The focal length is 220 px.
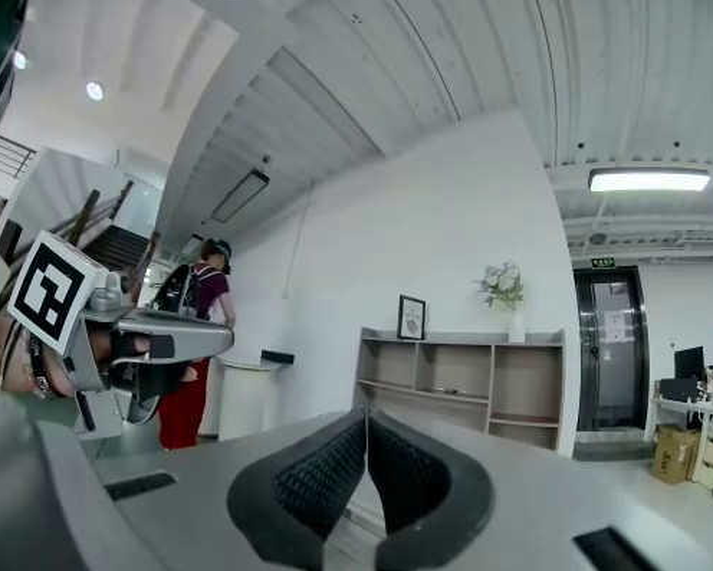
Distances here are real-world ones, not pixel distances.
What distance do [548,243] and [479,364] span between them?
0.633 m

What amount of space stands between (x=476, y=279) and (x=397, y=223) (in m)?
0.648

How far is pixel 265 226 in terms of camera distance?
2898mm

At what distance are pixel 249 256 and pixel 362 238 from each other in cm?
210.7

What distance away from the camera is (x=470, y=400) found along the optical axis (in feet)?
2.357

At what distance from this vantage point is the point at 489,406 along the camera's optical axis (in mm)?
646

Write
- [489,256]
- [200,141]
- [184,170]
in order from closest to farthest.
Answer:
[489,256]
[200,141]
[184,170]

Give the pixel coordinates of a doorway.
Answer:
[607, 348]

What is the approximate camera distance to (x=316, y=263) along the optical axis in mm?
1793

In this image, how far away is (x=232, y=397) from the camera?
1.176 m

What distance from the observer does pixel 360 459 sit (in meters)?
0.084

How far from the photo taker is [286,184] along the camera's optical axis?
240.3 cm

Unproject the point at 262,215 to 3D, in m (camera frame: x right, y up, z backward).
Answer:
(-1.386, 1.048, -3.017)

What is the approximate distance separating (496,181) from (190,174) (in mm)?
3203

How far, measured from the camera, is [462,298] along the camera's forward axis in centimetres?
96.3

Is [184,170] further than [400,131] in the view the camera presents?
Yes

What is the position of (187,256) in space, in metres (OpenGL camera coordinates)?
(-4.082, 0.747, -4.529)

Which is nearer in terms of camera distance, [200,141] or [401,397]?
[401,397]
